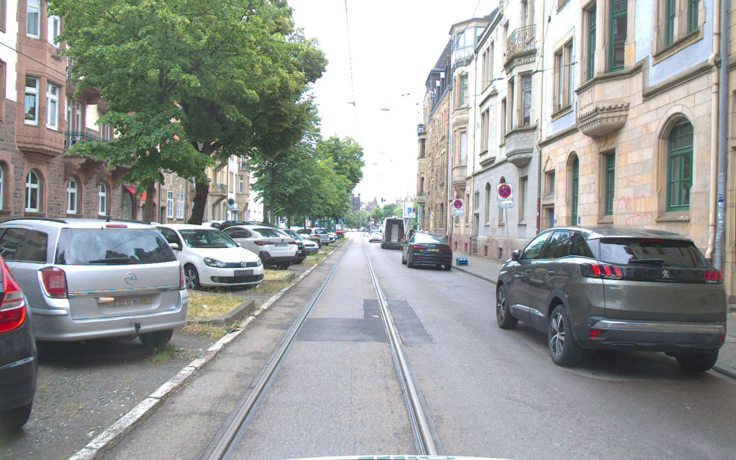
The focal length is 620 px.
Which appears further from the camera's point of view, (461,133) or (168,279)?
(461,133)

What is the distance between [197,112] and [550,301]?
13.9 meters

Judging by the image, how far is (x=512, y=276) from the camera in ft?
31.6

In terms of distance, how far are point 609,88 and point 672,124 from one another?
2.69m

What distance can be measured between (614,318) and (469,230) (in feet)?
106

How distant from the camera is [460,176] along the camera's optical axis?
40389mm

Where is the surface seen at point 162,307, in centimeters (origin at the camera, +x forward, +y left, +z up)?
(674, 230, -84)

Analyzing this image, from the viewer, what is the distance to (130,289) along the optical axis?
6.47 meters

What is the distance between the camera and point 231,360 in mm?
7000

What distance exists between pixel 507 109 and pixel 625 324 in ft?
69.8

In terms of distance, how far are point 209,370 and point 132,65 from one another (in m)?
8.83

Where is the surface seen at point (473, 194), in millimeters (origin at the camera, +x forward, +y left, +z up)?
(37240, -6020, 1815)

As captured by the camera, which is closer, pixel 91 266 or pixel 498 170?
pixel 91 266

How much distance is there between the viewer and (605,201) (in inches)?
706

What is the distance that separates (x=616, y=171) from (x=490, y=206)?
16.3 metres

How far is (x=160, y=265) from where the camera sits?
6760 mm

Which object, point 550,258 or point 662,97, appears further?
point 662,97

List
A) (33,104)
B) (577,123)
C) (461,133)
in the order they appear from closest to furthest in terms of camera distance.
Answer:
(577,123) → (33,104) → (461,133)

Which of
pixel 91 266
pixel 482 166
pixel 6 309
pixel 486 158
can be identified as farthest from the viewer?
pixel 482 166

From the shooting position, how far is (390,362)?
7.08 metres

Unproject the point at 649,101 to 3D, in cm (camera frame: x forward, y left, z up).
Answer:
(1491, -665, 288)

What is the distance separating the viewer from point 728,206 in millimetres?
11651

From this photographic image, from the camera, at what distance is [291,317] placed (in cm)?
1042
